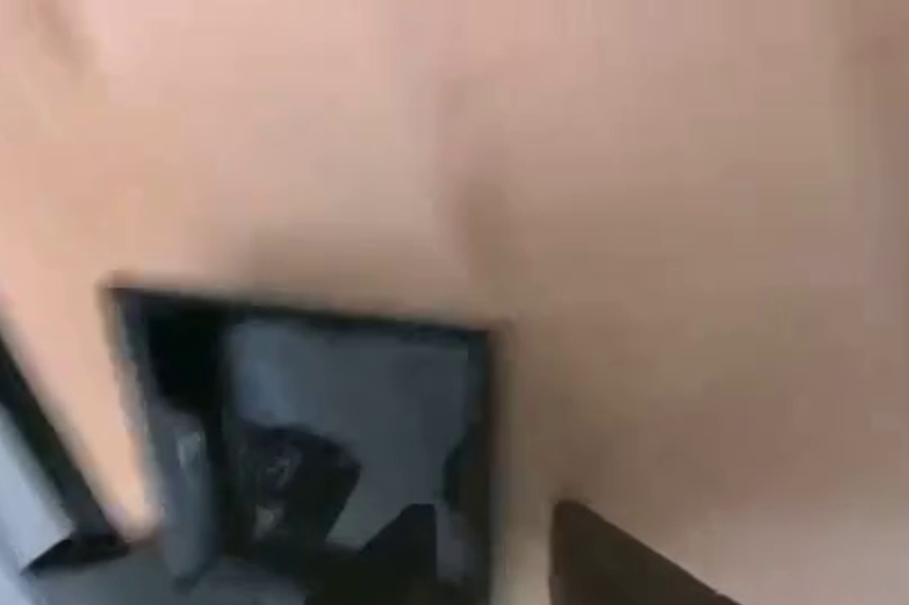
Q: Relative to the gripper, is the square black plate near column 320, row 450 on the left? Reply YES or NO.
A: YES
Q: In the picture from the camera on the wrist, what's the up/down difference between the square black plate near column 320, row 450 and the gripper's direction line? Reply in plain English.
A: It's 14 millimetres up.
